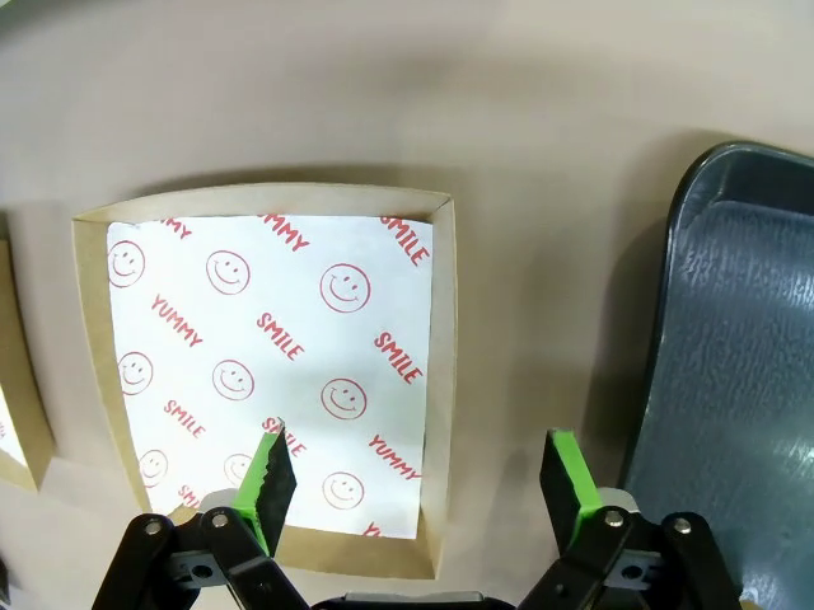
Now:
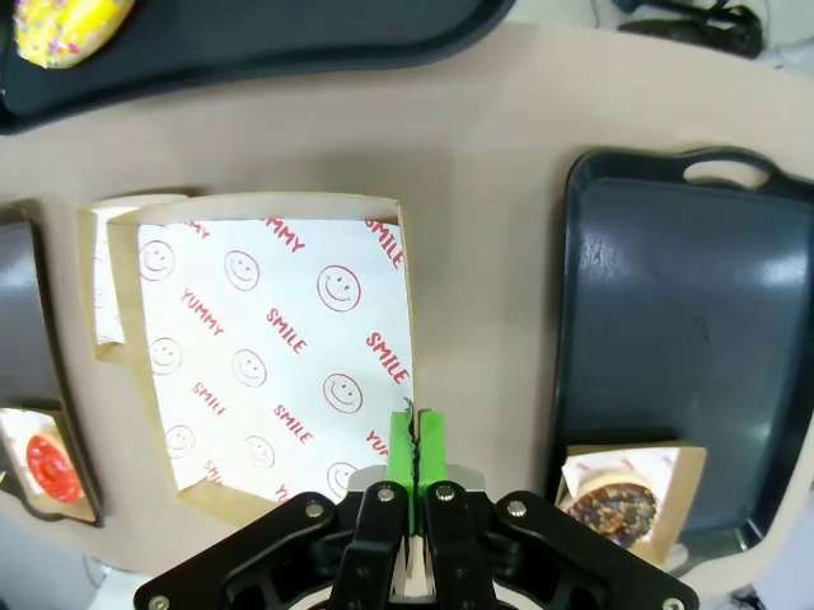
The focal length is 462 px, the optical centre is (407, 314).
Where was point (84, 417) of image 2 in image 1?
out of view
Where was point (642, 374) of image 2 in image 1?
[722, 531]
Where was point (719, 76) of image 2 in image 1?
out of view
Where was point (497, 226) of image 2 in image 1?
[506, 292]
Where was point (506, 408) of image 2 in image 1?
[497, 582]
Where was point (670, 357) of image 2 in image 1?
[767, 504]
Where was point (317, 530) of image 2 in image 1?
on the gripper
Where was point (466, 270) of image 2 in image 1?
[434, 376]
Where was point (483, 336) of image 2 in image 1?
[465, 489]
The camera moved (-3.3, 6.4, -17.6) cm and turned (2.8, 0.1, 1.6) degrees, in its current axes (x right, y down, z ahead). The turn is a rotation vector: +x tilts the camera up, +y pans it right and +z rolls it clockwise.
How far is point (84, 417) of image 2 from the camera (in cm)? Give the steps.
Same point in image 1: out of view, so can't triangulate
Depth ≈ 41.7 cm
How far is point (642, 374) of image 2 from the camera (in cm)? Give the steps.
Same point in image 1: (722, 531)
Lens distortion: too large to triangulate
Depth ≈ 34.6 cm
